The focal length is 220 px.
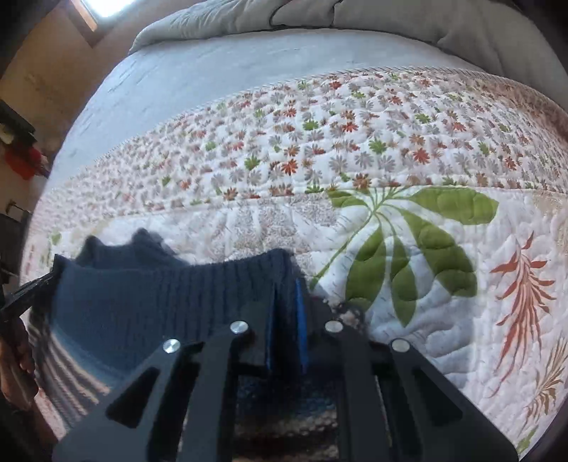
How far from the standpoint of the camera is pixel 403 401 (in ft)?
0.137

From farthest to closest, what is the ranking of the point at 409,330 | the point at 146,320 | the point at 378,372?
1. the point at 146,320
2. the point at 409,330
3. the point at 378,372

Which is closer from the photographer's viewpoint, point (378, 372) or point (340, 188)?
point (378, 372)

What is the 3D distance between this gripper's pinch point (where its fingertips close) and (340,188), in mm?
77

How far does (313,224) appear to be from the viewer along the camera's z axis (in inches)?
5.50

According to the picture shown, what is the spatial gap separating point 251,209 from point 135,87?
636mm

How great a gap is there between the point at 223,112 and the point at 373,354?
26.1cm

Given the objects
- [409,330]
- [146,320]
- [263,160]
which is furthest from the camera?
[263,160]

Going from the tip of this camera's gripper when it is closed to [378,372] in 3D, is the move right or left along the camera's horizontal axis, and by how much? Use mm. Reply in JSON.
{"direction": "right", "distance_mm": 31}

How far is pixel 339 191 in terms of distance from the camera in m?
0.143

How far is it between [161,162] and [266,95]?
0.144 m

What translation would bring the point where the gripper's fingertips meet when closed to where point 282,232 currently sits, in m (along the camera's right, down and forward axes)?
(-0.004, -0.037, 0.015)

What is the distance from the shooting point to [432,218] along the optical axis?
0.116 metres

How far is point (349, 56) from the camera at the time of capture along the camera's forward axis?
8.06 inches

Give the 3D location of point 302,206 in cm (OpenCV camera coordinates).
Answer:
(1.1, -1.9, 14.7)

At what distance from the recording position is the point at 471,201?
0.110 m

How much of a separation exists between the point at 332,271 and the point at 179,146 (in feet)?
0.704

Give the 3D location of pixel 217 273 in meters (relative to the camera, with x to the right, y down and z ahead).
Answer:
(-0.045, 0.025, 0.135)

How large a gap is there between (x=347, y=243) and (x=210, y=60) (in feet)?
1.482

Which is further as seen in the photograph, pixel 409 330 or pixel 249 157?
pixel 249 157

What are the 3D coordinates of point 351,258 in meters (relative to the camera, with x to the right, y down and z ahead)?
(0.039, 0.015, 0.125)

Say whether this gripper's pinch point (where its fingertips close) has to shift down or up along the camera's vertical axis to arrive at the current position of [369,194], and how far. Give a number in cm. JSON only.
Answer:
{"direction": "up", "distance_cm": 6.3}

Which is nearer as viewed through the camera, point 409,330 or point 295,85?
point 409,330

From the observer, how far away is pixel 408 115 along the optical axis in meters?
0.145

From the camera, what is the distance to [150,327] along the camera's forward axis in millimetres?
126

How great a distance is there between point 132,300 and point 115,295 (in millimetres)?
30

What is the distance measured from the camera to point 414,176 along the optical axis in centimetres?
12.9
